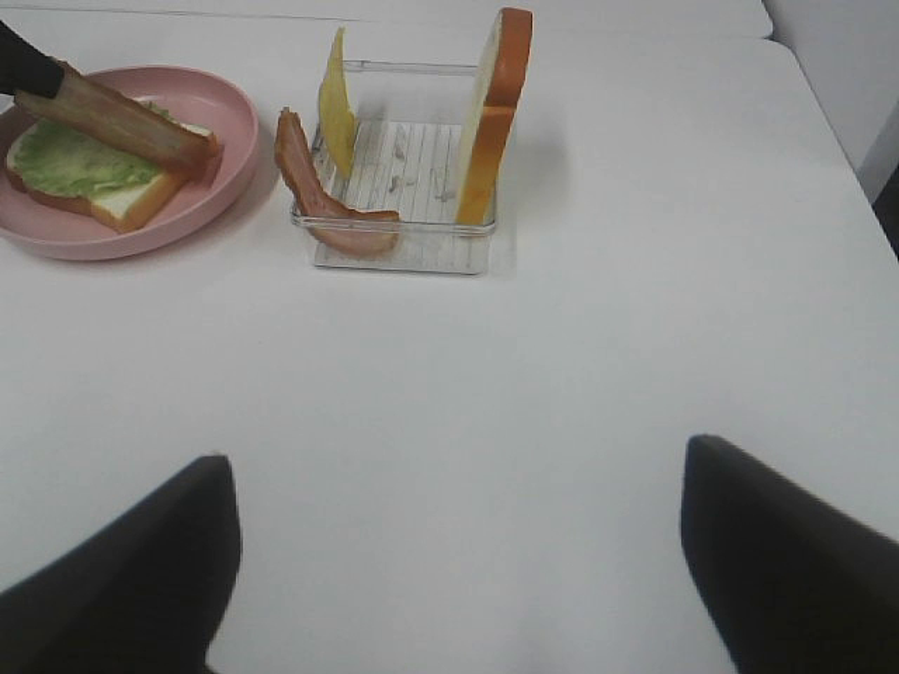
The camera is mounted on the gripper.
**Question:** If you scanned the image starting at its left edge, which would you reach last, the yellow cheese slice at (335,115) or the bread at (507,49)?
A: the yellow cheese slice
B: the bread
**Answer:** B

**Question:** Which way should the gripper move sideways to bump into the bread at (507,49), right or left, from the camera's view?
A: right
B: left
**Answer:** A

